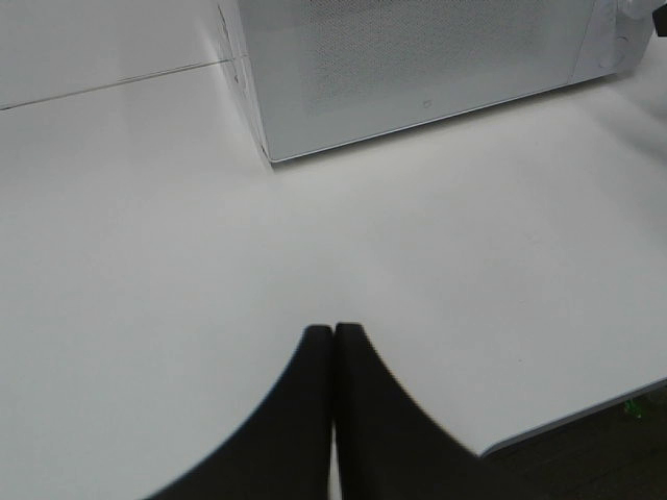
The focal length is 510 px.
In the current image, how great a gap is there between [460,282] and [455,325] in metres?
0.04

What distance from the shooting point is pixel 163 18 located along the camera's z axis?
0.74 metres

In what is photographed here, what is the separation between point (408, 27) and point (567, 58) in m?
0.21

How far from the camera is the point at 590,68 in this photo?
57.9 cm

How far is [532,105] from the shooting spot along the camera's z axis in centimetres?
58.4

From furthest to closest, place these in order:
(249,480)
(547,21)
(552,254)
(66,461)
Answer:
(547,21)
(552,254)
(66,461)
(249,480)

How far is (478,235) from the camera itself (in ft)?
1.51

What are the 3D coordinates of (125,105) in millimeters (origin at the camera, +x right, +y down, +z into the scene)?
(-261, -154, 656)

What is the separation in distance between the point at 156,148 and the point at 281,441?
566mm

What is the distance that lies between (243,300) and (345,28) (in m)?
0.25

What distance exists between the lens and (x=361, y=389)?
0.09 metres

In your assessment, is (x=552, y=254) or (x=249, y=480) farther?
(x=552, y=254)

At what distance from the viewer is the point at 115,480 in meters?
0.34

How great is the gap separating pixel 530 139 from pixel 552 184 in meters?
0.07

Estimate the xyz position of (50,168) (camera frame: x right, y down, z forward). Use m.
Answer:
(-0.315, -0.066, 0.581)

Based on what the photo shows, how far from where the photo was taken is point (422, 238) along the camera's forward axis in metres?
0.47

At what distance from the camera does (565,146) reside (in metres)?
0.53

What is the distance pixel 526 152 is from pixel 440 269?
0.592 feet

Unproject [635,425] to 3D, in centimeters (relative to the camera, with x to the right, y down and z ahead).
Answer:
(62.8, 41.1, 107.4)

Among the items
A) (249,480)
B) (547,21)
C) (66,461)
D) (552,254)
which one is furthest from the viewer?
(547,21)

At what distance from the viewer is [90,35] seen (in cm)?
71.9

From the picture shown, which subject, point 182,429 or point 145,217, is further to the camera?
point 145,217

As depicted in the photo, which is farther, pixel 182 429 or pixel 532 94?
pixel 532 94
